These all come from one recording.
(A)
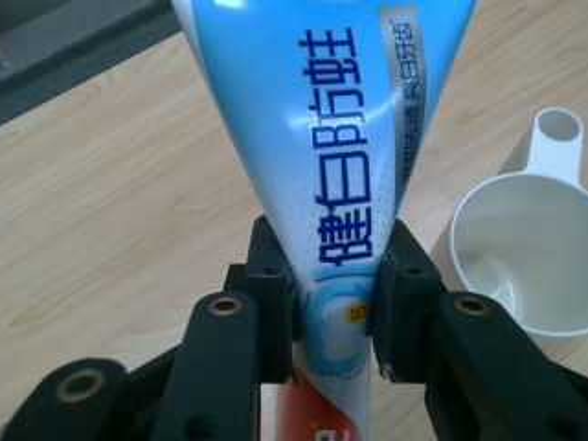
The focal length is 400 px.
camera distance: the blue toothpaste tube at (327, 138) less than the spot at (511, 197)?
yes
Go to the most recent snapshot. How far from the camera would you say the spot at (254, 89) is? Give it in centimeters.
about 7.4 cm
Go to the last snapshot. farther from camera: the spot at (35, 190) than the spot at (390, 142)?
yes
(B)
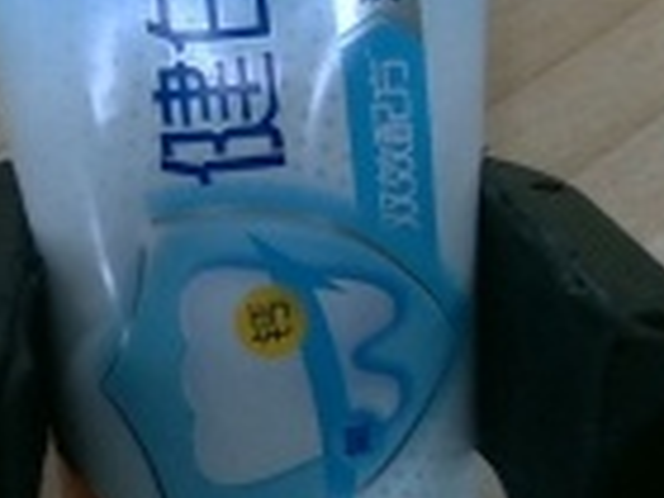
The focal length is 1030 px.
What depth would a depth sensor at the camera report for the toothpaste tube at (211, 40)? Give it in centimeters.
about 7.3 cm
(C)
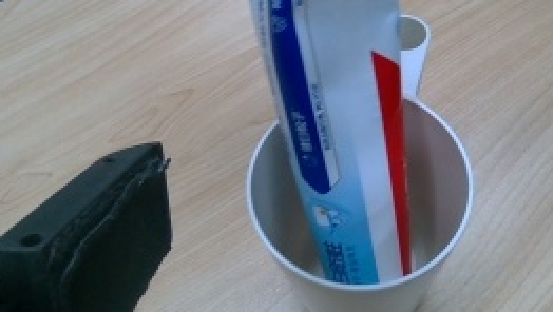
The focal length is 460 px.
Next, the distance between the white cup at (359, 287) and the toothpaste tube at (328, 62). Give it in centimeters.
about 6.9 cm
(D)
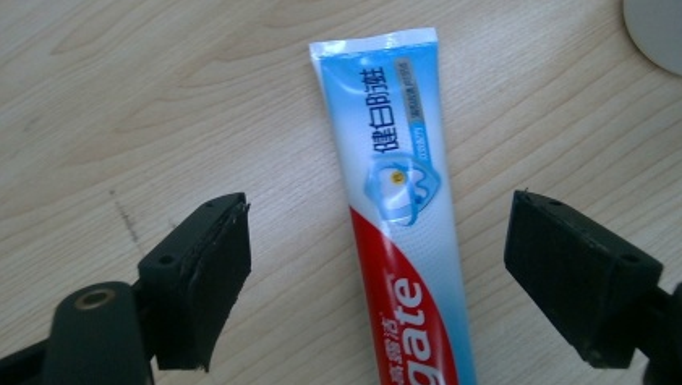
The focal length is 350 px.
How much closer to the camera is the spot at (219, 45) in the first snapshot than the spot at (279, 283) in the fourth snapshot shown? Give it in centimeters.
9.5 cm
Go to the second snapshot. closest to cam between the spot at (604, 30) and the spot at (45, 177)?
the spot at (45, 177)
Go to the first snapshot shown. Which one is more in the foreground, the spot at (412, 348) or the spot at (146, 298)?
the spot at (412, 348)
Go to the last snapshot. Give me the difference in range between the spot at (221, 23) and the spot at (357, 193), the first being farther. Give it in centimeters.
about 3.3 cm
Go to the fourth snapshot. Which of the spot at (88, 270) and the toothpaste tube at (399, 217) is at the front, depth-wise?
the toothpaste tube at (399, 217)
